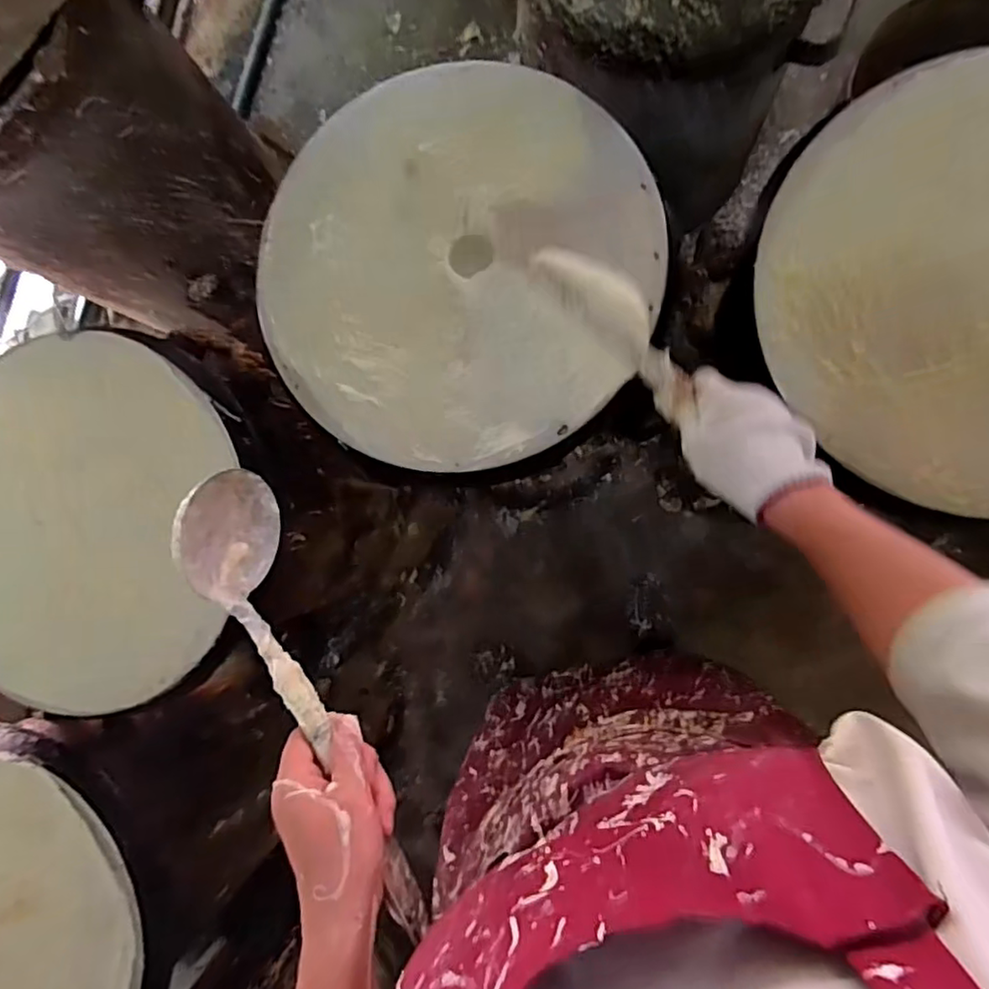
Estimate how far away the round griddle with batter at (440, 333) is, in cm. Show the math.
Edge pixels: (258, 255), (669, 255)
True size ≈ 39.0 cm
Size in the image = 669 - 258 = 411 px
Focal length ≈ 610 px
Distance from the camera = focal length · true size / size in the image = 610 · 39.0 / 411 = 57.9 cm
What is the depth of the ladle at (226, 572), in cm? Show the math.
Edge pixels: (240, 469), (415, 944)
True size ≈ 34.6 cm
Size in the image = √((415 - 240)² + (944 - 469)²) = 506 px
Distance from the camera = focal length · true size / size in the image = 610 · 34.6 / 506 = 41.7 cm
